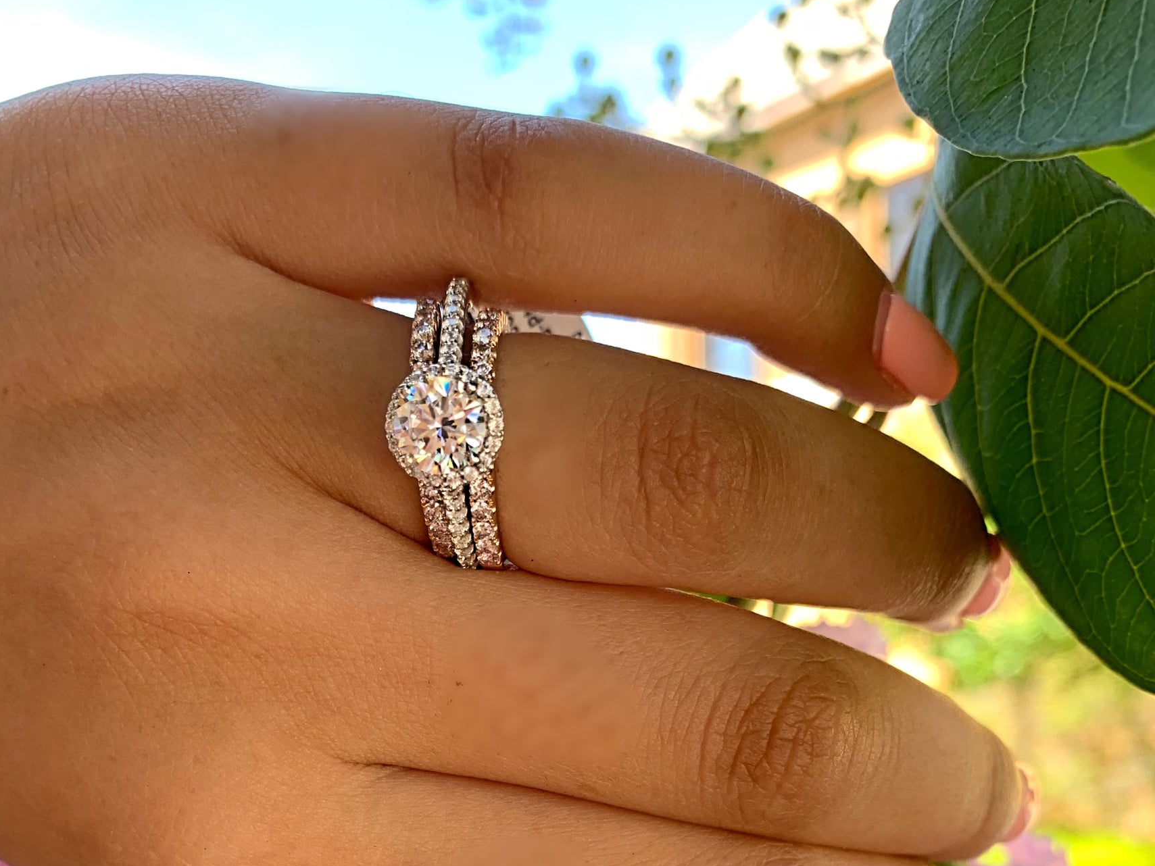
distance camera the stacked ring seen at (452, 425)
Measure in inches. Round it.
5 inches
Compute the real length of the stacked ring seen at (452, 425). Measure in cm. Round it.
2 centimetres
